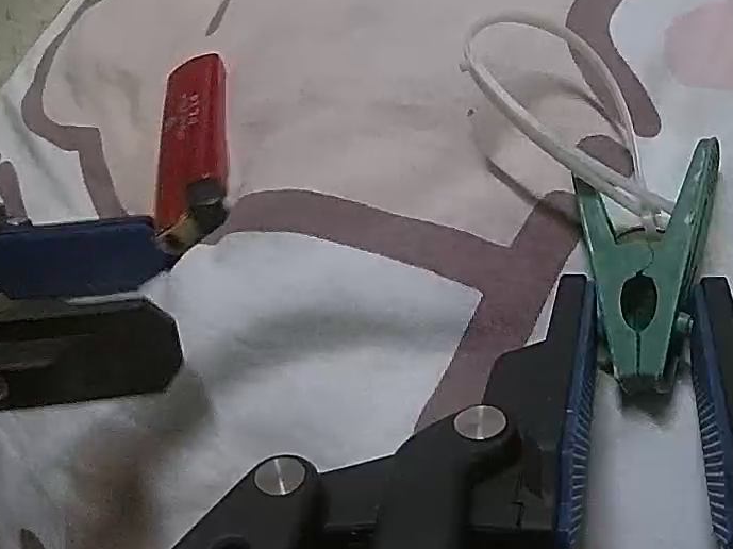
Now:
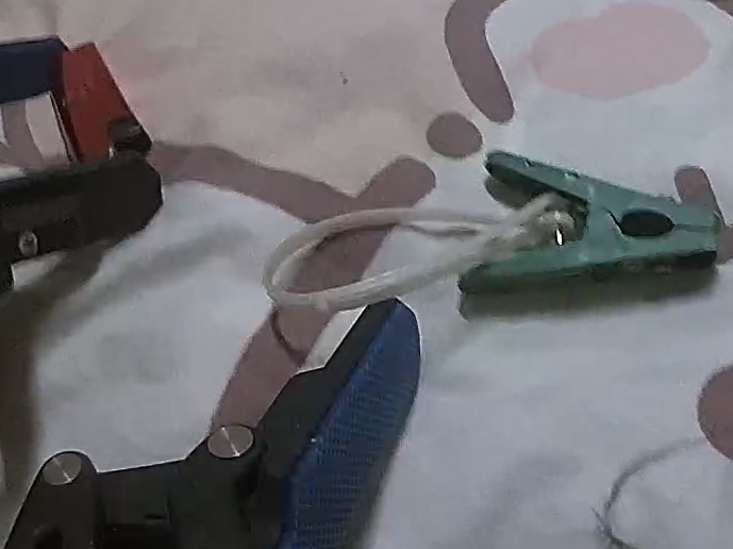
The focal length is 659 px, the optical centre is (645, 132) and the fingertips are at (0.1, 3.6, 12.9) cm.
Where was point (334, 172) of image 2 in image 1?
[479, 219]
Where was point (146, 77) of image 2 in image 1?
[250, 138]
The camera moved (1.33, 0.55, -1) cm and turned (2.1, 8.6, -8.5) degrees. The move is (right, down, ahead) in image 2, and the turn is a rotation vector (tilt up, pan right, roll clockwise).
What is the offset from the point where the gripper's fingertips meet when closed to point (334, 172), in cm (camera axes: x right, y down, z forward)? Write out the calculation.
Match in image 1: (479, 219)
Lens distortion: too large to triangulate
Estimated depth ≈ 13.7 cm
Right of the camera ≈ -7.0 cm
Down from the camera ≈ 0.9 cm
Offset = (right, down, depth) - fingertips = (-7.0, 0.9, 13.7) - (0.1, 3.6, 12.9) = (-7.1, -2.7, 0.8) cm
Is that point where the fingertips would close? no
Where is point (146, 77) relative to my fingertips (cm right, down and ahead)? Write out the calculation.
Match in image 1: (250, 138)
Lens distortion: too large to triangulate
Estimated depth ≈ 15.0 cm
Right of the camera ≈ -14.5 cm
Down from the camera ≈ -1.6 cm
Offset = (right, down, depth) - fingertips = (-14.5, -1.6, 15.0) - (0.1, 3.6, 12.9) = (-14.6, -5.2, 2.1) cm
Is that point where the fingertips would close? no
